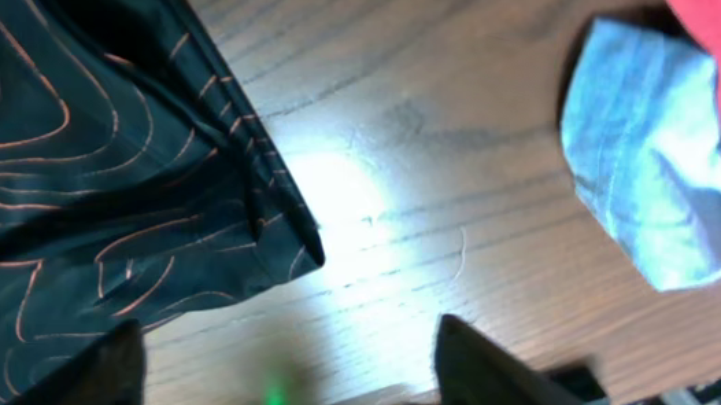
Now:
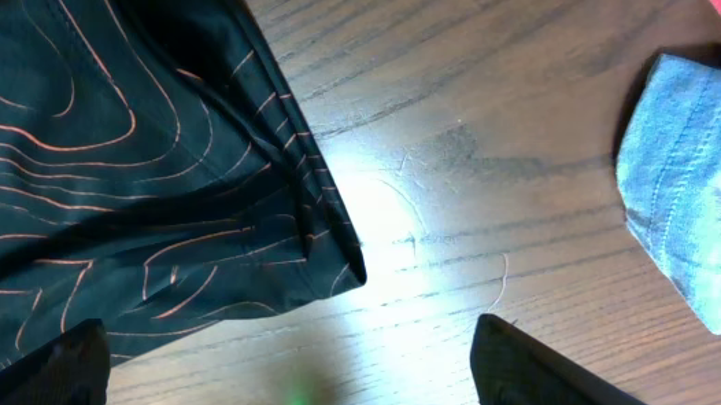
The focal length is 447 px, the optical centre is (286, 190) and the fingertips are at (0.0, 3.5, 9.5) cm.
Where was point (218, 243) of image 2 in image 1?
[166, 233]
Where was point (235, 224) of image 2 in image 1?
[184, 213]
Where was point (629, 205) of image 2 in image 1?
[576, 171]
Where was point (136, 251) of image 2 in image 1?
[86, 248]
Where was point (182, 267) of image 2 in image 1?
[137, 260]
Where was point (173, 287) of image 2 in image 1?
[130, 282]
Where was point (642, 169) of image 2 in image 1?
[584, 135]
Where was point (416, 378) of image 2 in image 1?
[385, 356]
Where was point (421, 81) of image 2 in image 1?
[364, 57]
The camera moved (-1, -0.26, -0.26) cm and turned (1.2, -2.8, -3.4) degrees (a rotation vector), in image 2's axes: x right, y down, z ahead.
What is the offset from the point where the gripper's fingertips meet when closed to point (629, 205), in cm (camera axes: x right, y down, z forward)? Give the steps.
Same point in image 1: (576, 171)
Lens distortion: small
Corrected for the turn = (576, 171) rotated by (-1.2, 2.8, 3.4) degrees = (608, 198)
Shift in x = 608 - 629 = -21 px
Pixels from centre = 608 - 286 = 322 px
Depth = (focal length * move right - pixels from centre * move ahead) / shift = (447 * (-1) - 322 * (-0.26)) / (-21) = (-447 - (-83.72)) / (-21) = -363.28 / (-21) = 17.3 cm
Right of the camera ~ 13.5 cm
Down from the camera ~ 0.6 cm
Offset = (right, down, depth) - fingertips = (13.5, 0.6, 17.3) - (0.0, 3.5, 9.5) = (13.5, -2.9, 7.8) cm
Between the fingers? no
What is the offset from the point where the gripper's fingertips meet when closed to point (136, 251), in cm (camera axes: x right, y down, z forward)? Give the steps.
Same point in image 1: (86, 248)
Lens distortion: small
Corrected for the turn = (86, 248) rotated by (-1.2, 2.8, 3.4) degrees = (108, 245)
Shift in x = 108 - 136 = -28 px
Pixels from centre = 108 - 286 = -178 px
Depth = (focal length * move right - pixels from centre * move ahead) / shift = (447 * (-1) - (-178) * (-0.26)) / (-28) = (-447 - 46.28) / (-28) = -493.28 / (-28) = 17.6 cm
Right of the camera = (x - centre x) * depth / focal length = (136 - 286) * 17.6 / 447 = -5.9 cm
Down from the camera = (y - centre y) * depth / focal length = (251 - 190) * 17.6 / 447 = 2.4 cm
Offset = (right, down, depth) - fingertips = (-5.9, 2.4, 17.6) - (0.0, 3.5, 9.5) = (-5.9, -1.1, 8.1) cm
Between the fingers? no
